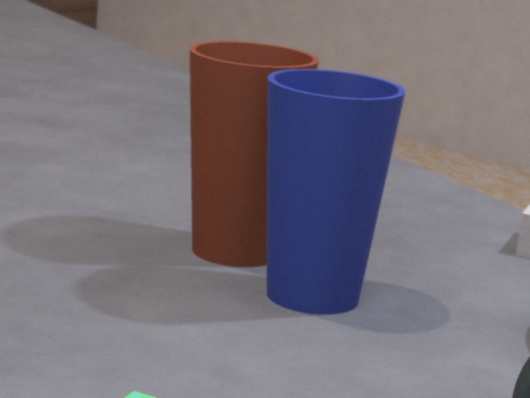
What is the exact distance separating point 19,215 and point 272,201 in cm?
17.7

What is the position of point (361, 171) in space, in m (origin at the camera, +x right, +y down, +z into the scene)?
(0.045, -0.013, 0.629)

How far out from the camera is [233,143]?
682mm

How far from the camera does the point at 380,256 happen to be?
74.6 centimetres

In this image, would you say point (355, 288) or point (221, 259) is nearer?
point (355, 288)

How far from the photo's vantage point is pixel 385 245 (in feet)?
2.52

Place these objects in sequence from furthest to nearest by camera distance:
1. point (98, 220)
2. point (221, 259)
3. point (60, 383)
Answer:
point (98, 220), point (221, 259), point (60, 383)

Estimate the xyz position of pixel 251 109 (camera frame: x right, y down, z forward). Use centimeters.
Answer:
(-0.7, -4.5, 67.5)

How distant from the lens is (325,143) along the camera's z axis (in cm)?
62.0

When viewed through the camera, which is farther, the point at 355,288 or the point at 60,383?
the point at 355,288

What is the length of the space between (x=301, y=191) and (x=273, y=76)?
0.190ft

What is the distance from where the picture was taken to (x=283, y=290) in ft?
2.15

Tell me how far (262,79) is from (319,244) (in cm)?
9.1

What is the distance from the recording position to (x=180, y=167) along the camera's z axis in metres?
0.89

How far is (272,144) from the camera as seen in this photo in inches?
25.21

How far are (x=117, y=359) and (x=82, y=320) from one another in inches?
1.78

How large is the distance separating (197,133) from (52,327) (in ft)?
0.46

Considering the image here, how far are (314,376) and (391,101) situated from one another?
0.439ft

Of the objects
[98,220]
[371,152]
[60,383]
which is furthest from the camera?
[98,220]

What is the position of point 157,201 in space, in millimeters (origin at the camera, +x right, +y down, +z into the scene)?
(-64, 2, 805)

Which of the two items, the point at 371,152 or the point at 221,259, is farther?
the point at 221,259

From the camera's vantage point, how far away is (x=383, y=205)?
845 millimetres

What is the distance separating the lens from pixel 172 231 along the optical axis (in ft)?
2.47
